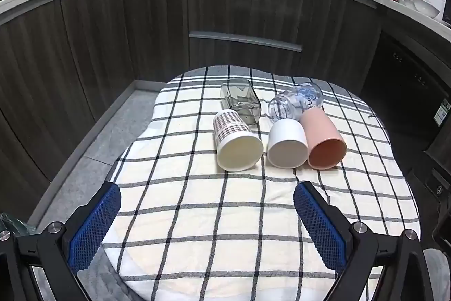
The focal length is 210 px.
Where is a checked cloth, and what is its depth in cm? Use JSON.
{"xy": [206, 242], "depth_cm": 24.4}
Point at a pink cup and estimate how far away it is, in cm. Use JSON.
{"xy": [321, 134], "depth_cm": 31.2}
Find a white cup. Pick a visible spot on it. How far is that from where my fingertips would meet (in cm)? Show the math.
Where the fingertips would meet: pixel (207, 179), depth ≈ 13.1 cm
White cup: pixel (288, 150), depth ≈ 31.2 cm
Forward = object depth − fingertip depth = 31.2 − 13.1 = 18.1 cm
Right of the fingertips ≈ 12.7 cm
Down from the fingertips ≈ 0.6 cm
Total distance = √(forward² + right² + down²) = √(18.1² + 12.7² + 0.6²) = 22.1 cm
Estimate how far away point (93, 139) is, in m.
1.00
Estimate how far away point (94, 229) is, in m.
0.07
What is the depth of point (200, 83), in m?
0.54
